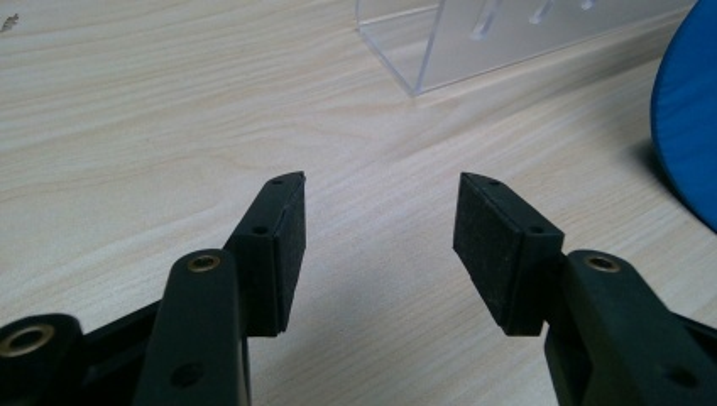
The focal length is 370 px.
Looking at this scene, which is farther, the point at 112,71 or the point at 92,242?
the point at 112,71

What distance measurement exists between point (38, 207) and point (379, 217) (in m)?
0.133

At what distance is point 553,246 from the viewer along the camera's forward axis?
0.062 meters

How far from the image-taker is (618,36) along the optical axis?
0.241 meters

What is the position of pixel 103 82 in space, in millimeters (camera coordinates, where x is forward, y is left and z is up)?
(178, 125, 59)

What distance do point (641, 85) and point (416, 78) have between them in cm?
13.6

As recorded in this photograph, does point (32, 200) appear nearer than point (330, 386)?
No

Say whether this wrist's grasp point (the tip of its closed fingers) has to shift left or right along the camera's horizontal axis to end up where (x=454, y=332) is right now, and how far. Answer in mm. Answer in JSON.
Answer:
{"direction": "right", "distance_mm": 24}

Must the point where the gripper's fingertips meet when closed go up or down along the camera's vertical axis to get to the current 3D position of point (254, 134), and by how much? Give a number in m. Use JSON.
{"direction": "up", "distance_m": 0.034}

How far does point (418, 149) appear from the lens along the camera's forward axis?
0.573 ft

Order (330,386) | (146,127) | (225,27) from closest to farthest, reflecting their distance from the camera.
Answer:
(330,386), (146,127), (225,27)

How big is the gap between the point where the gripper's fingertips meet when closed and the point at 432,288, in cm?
4.3

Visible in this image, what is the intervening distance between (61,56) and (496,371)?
0.799 ft

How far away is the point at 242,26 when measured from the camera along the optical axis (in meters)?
0.215

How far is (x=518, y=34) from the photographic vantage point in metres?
0.198

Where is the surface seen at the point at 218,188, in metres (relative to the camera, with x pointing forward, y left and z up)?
(0.155, 0.059, 0.006)

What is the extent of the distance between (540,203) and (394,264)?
74 mm

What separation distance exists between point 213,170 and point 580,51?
227mm

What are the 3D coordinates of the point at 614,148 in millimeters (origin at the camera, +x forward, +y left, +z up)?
(186, -131, 28)

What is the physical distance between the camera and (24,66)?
6.99 inches

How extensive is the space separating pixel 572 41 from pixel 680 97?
8.1 cm

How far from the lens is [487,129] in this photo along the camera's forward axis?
18.5cm

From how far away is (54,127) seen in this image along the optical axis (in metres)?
0.161

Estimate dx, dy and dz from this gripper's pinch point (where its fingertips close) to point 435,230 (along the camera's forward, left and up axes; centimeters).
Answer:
(3.9, -2.2, -0.9)

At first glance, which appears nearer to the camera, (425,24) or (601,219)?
(601,219)

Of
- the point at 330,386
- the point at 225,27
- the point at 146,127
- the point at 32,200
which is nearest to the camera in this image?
the point at 330,386

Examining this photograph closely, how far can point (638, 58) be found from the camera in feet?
0.752
